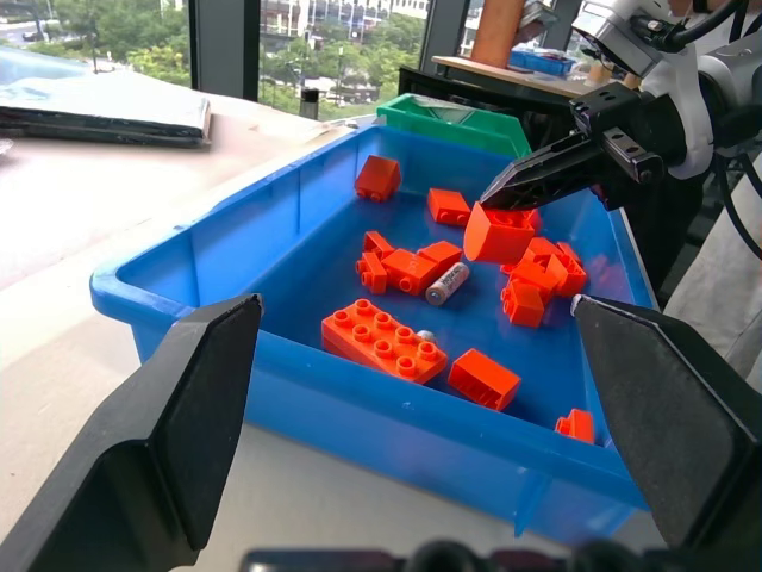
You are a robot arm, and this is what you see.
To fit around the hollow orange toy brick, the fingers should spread 33 mm.
